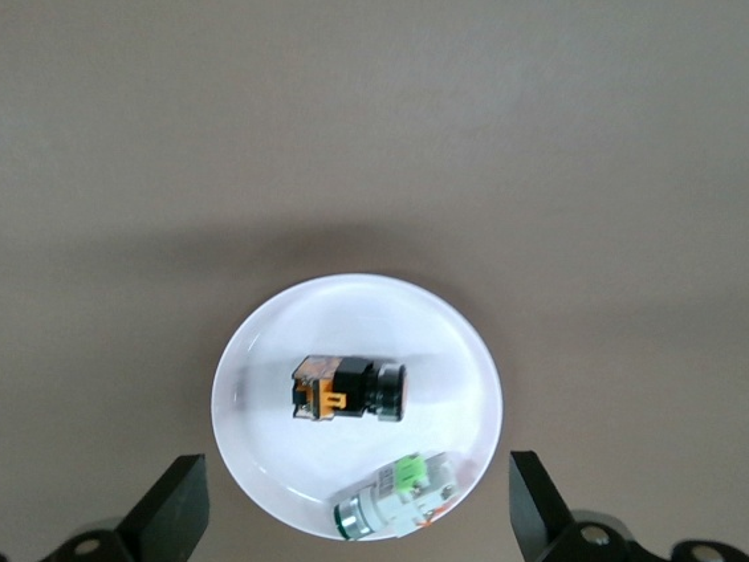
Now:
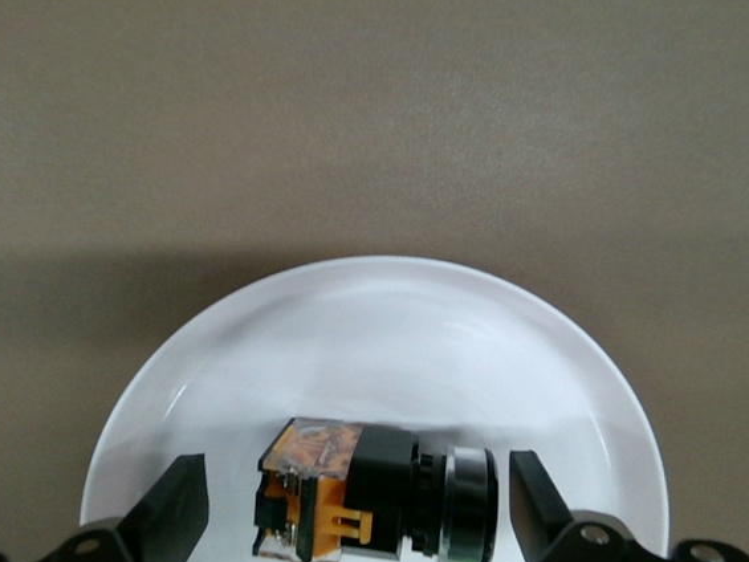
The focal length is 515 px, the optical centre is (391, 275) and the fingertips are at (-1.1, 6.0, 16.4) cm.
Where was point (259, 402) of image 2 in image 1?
[291, 348]
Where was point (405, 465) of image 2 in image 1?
[360, 373]
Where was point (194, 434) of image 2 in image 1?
[260, 366]
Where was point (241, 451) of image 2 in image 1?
[284, 372]
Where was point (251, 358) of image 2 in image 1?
[286, 326]
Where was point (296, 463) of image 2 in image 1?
[309, 374]
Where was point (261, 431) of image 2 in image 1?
[293, 362]
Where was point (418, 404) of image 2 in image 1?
[372, 345]
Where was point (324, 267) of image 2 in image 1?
[317, 280]
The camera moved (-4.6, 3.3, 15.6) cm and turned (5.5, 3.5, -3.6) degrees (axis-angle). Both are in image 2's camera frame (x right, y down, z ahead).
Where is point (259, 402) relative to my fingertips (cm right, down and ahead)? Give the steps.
Match in image 1: (291, 348)
Lens distortion: small, but the shift is too small to rely on once the turn is undone
Estimated depth ≈ 16.5 cm
Right of the camera = (x − centre x) × depth ÷ focal length = (259 − 391) × 16.5 ÷ 515 = -4.2 cm
Down from the camera = (y − centre y) × depth ÷ focal length = (402 − 275) × 16.5 ÷ 515 = 4.1 cm
From the fingertips = (right, down, depth) − fingertips = (-4.2, 4.1, 16.5) − (-1.1, 6.0, 16.4) = (-3.1, -1.9, 0.1) cm
Is that point where the fingertips would close? no
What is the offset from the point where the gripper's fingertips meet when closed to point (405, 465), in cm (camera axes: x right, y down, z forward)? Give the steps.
Match in image 1: (360, 373)
Lens distortion: small
Without the rotation = (360, 373) rotated by (-5.5, -3.5, 3.6) degrees = (319, 423)
Shift in x = 319 − 405 = -86 px
Pixels from centre = 319 − 391 = -72 px
Depth = (focal length × move right − pixels from centre × move ahead) ÷ shift = (515 × (-4.6) − (-72) × 15.6) ÷ (-86) = (-2369 − (-1123.2)) ÷ (-86) = -1245.8 ÷ (-86) = 14.5 cm
Right of the camera = (x − centre x) × depth ÷ focal length = (405 − 391) × 14.5 ÷ 515 = 0.4 cm
Down from the camera = (y − centre y) × depth ÷ focal length = (465 − 275) × 14.5 ÷ 515 = 5.3 cm
From the fingertips = (right, down, depth) − fingertips = (0.4, 5.3, 14.5) − (-1.1, 6.0, 16.4) = (1.5, -0.7, -1.9) cm
Is that point where the fingertips would close? yes
